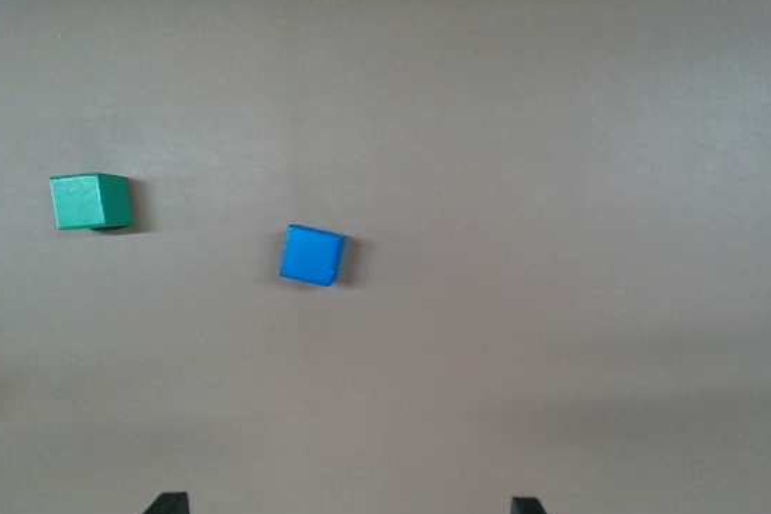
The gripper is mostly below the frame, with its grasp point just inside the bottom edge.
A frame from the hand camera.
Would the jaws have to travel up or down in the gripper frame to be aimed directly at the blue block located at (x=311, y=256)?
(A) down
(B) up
(B)
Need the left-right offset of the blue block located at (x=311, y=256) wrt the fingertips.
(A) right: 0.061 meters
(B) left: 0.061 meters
(B)
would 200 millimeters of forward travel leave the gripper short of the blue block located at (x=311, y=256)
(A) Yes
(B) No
(A)
